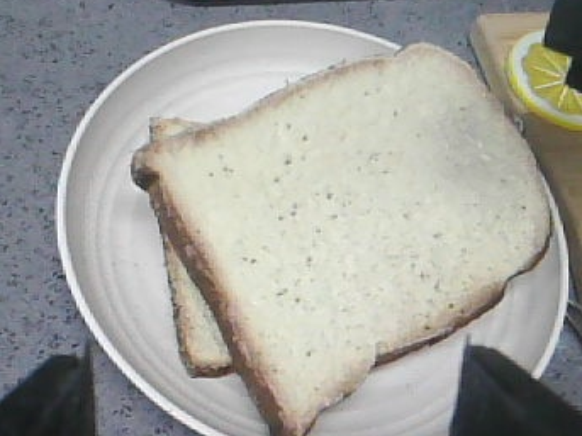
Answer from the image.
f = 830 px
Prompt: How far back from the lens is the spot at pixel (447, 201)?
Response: 12.6 inches

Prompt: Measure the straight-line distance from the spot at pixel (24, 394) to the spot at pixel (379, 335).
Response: 8.0 inches

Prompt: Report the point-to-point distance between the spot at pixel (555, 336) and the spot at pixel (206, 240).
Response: 5.2 inches

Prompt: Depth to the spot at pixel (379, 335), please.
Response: 11.3 inches

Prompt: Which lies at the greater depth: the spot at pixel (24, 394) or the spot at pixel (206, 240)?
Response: the spot at pixel (206, 240)

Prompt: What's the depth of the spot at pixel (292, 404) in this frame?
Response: 10.6 inches

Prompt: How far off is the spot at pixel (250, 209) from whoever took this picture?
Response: 12.2 inches

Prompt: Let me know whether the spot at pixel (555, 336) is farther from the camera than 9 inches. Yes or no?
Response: yes

